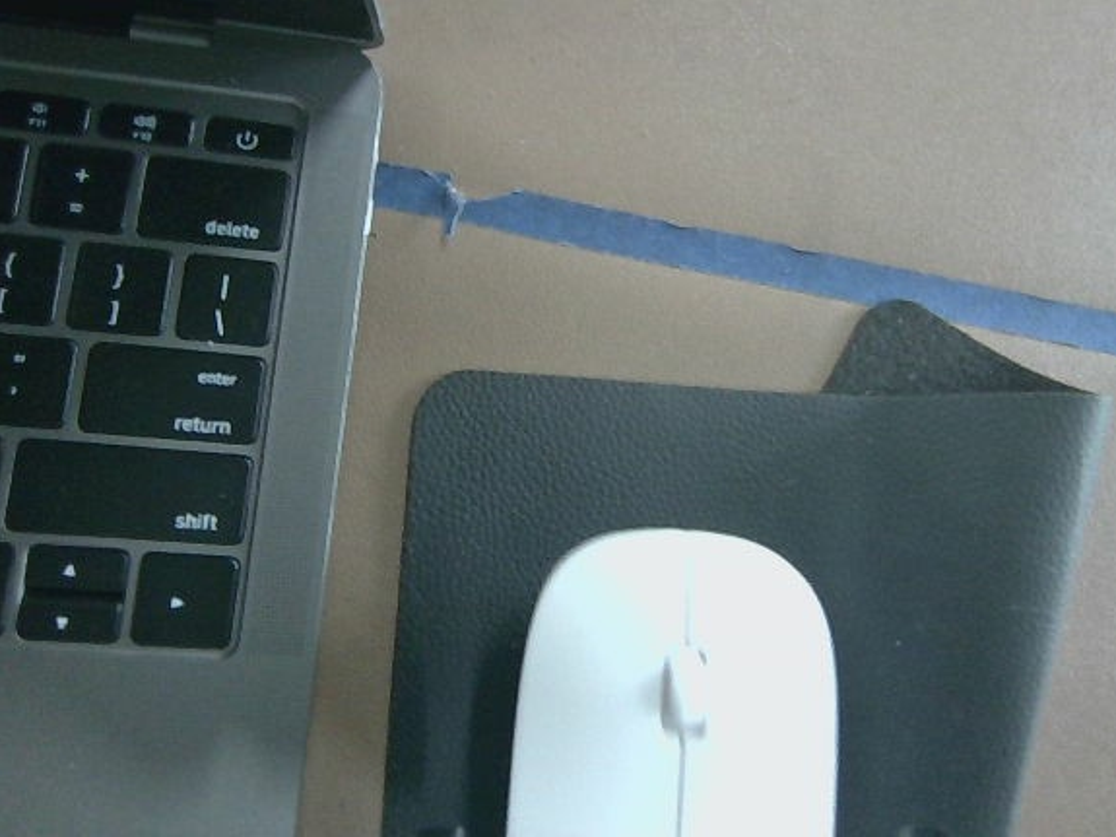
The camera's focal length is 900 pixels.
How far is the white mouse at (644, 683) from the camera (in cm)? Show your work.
Actual size ~ 5.2 cm
Edges: (521, 683), (835, 683)
Apparent size = 835 - 521 = 314 px
Depth = focal length * actual size / apparent size = 900 * 5.2 / 314 = 14.9 cm
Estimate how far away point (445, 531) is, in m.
0.180
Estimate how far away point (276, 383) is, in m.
0.172
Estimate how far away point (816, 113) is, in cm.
20.6
